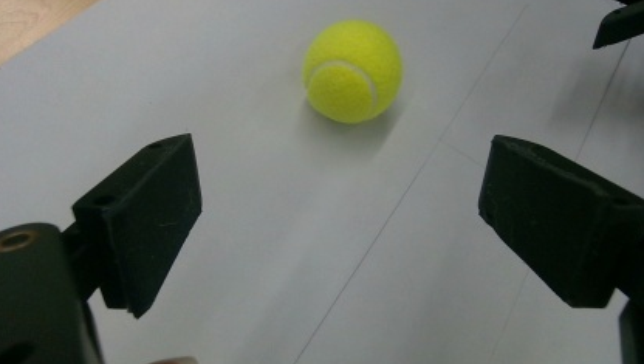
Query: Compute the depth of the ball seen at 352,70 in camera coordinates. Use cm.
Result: 19.7
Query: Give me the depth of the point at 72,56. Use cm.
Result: 25.5
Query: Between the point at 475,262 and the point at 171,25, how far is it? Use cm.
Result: 29.5
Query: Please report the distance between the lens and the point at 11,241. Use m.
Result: 0.063
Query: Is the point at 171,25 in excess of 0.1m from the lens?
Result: Yes.
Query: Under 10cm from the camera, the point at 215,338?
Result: No.
